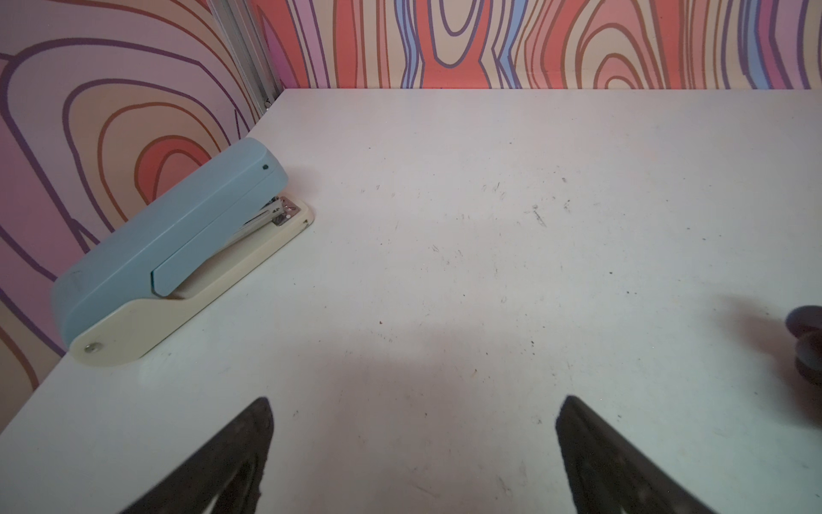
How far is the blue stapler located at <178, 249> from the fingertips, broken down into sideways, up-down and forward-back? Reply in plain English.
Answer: 13.7 cm left, 1.4 cm up and 9.0 cm forward, gripper frame.
